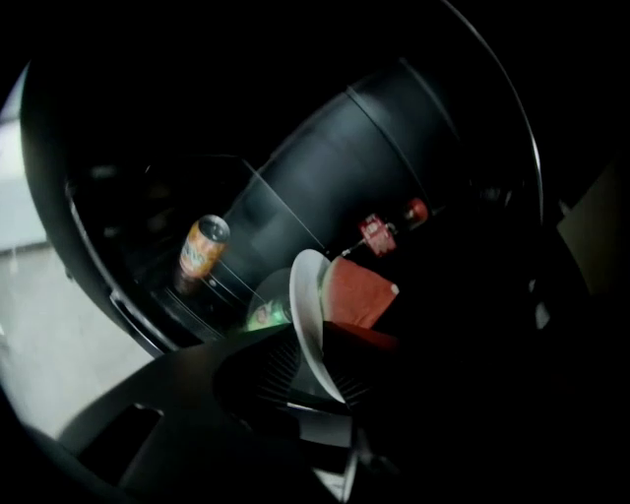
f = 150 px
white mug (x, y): not in frame
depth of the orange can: 7.5 inches
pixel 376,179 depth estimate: 9.4 inches
